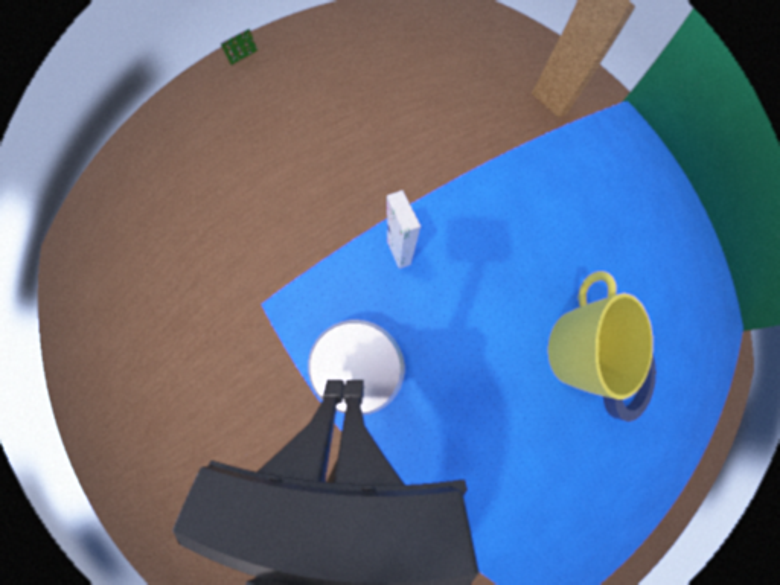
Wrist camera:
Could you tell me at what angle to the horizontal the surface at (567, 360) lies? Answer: 86°.
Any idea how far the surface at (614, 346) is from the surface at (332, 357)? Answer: 0.31 m.
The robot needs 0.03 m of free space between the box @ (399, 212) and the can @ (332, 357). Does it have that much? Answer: Yes.
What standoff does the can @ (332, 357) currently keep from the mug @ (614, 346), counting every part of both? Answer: 0.16 m.
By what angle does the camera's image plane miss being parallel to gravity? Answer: 79°.
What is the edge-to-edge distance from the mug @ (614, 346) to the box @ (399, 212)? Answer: 0.17 m.
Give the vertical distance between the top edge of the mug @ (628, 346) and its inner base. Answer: 0.08 m.
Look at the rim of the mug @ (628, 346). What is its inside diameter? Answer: 0.09 m.
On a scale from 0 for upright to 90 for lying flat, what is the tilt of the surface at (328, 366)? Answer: 90°.
